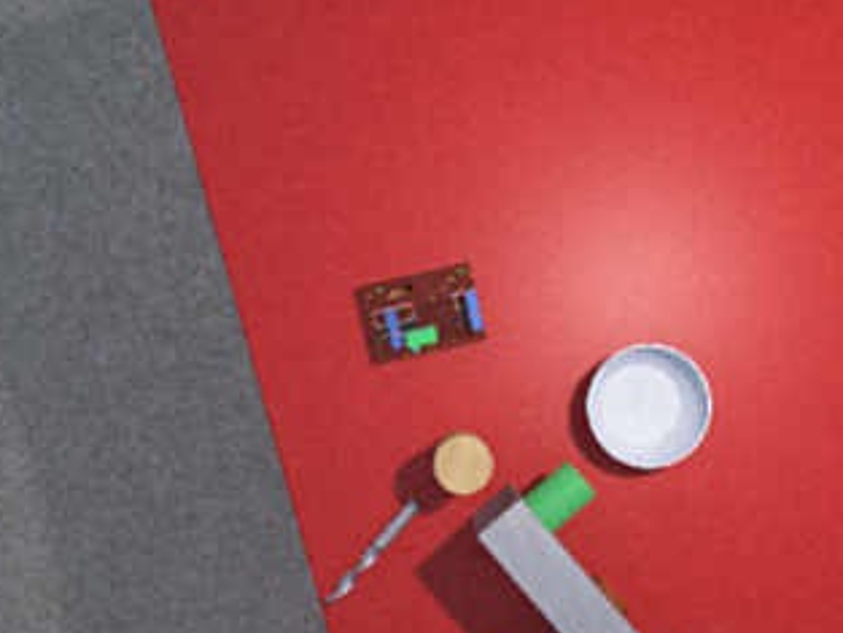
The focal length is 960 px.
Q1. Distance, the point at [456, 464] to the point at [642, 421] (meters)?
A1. approx. 0.144 m

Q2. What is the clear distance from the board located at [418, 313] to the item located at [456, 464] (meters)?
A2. approx. 0.058 m

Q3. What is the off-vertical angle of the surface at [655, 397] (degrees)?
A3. approx. 90°

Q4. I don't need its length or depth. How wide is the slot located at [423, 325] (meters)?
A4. approx. 0.027 m

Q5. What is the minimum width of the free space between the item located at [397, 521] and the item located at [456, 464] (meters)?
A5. approx. 0.025 m

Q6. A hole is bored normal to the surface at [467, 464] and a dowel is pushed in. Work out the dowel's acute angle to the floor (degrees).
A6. approx. 90°

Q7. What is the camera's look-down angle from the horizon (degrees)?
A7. approx. 86°

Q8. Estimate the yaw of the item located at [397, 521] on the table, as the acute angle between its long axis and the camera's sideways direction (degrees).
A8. approx. 49°

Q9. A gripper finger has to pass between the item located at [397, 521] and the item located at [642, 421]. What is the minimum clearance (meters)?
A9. approx. 0.129 m

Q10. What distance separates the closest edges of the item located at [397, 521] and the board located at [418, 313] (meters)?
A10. approx. 0.096 m

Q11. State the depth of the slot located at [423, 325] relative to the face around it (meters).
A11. approx. 0.008 m

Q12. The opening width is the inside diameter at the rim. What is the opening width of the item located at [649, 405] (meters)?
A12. approx. 0.079 m

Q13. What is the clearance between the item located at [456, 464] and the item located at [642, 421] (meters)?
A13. approx. 0.071 m

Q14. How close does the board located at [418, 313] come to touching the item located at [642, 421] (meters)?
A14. approx. 0.077 m

